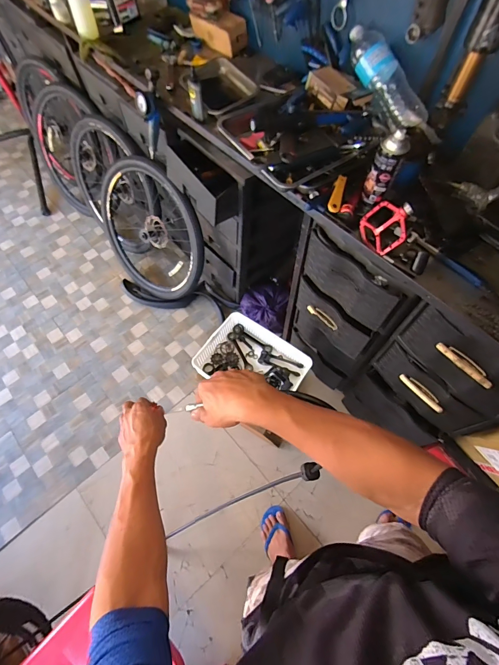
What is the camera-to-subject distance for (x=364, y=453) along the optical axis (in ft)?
1.225

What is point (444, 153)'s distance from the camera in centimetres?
91.0

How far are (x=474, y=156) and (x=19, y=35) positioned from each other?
2.381 meters

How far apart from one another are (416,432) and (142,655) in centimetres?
102.2

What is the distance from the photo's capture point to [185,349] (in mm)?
1632

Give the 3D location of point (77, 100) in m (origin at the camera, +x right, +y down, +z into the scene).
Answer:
(-0.906, -1.226, 1.752)

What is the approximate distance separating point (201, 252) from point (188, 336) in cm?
43.9

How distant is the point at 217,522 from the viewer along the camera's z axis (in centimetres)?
130.8

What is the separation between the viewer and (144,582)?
38.3 cm

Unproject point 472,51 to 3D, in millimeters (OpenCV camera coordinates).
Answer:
(365, -461, 544)

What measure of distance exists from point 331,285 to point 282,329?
599mm

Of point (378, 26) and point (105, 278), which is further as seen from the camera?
point (105, 278)

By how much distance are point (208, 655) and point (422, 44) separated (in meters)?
1.892

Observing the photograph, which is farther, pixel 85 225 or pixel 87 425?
pixel 85 225

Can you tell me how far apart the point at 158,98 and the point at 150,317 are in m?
0.928

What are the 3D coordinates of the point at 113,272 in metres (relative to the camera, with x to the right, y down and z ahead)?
(-0.761, -0.336, 1.863)

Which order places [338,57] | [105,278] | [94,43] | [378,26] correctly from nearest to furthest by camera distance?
[378,26], [338,57], [94,43], [105,278]

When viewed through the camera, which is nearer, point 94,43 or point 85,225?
point 94,43

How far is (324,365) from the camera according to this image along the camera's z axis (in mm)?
1419

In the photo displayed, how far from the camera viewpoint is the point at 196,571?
1.246 metres

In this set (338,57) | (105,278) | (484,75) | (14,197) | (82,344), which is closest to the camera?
(484,75)

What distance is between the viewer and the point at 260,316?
158.1cm

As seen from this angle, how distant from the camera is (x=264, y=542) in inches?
48.83
